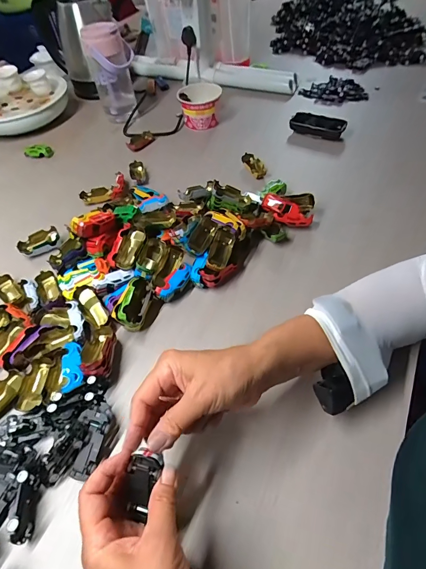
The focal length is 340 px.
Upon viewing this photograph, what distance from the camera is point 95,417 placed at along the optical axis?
0.37 meters

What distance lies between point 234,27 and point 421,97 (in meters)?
0.50

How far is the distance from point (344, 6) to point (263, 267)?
634mm

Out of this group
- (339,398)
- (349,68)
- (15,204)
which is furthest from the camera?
(349,68)

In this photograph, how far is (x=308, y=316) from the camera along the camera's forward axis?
34.8 centimetres

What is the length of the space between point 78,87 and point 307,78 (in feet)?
1.92

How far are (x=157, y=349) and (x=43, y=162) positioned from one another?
0.55 metres

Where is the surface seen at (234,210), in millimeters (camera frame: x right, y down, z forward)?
(35, -118, 552)

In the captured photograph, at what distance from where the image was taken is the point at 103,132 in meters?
0.80

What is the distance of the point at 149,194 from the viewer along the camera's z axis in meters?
0.60

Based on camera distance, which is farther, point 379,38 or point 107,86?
point 107,86

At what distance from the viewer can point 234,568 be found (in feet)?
0.97

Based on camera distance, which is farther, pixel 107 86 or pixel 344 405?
pixel 107 86

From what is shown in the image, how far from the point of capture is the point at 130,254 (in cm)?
50.4

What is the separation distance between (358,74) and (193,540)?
0.85m

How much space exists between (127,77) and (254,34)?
372 mm

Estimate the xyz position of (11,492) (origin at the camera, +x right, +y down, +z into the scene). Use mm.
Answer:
(-197, 203, 336)

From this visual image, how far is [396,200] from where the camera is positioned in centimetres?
76.5

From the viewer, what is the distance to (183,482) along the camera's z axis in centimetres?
33.9

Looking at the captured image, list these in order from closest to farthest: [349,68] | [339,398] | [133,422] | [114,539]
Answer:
[114,539], [133,422], [339,398], [349,68]

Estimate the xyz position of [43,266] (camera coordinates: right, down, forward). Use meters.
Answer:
(-0.275, -0.029, 0.558)

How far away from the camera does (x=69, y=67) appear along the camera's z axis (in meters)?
0.89
